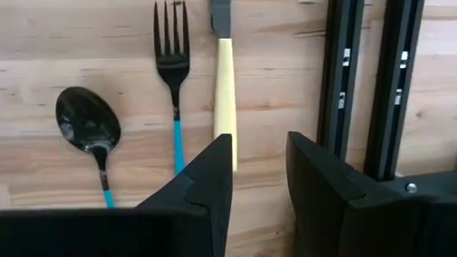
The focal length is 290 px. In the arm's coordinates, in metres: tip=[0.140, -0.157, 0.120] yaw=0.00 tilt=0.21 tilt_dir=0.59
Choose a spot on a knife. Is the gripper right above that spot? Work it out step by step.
Knife: at (222, 92)
Where the gripper would land: (216, 79)
Gap right in the picture: about 0.004 m
Gap up in the picture: about -0.010 m
Picture right, in the arm's axes = (cos(yaw), sin(yaw)) = (cos(0.00), sin(0.00)) = (1.000, 0.000)
Picture up, in the arm's axes = (-sin(yaw), cos(yaw)) = (0.000, 1.000)
Move = gap right * picture right + gap up * picture up = 0.004 * (1.000, 0.000) + (-0.010) * (0.000, 1.000) = (0.004, -0.010) m
New position = tip + move = (0.140, -0.157) + (0.004, -0.010) = (0.144, -0.167) m
Length of the move = sqrt(0.004^2 + (-0.010)^2) = 0.011 m
Lined up (within 0.02 m)? 0.011 < 0.02, so yes
